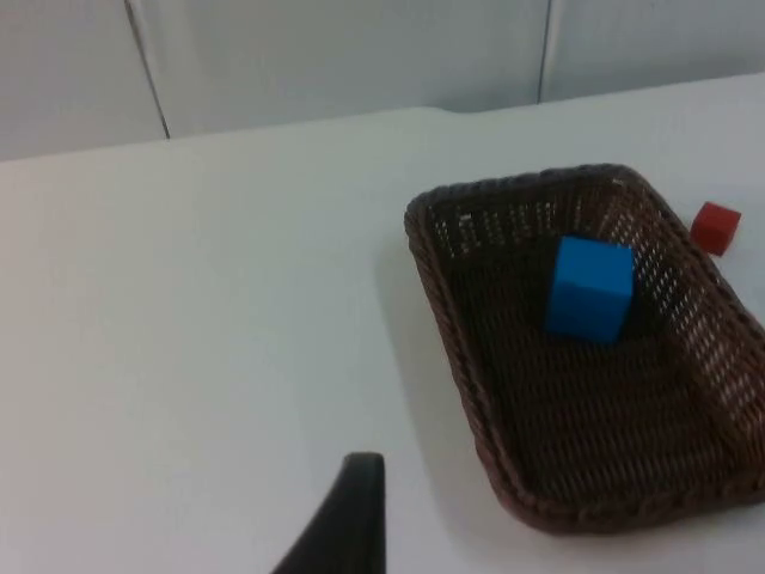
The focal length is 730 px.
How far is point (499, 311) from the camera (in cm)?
55.2
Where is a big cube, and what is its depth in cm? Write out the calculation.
Pixel: (588, 289)
Opposite edges: (582, 339), (600, 241)
Apparent span = sqrt((600 - 582)^2 + (339 - 241)^2) = 100 px
Real span: about 7.0 cm
Distance = focal length * real span / apparent span = 730 * 7.0 / 100 = 51.1 cm
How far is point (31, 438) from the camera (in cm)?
50.1
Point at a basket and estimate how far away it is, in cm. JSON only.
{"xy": [448, 323], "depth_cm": 46.2}
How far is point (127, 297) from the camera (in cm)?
59.6
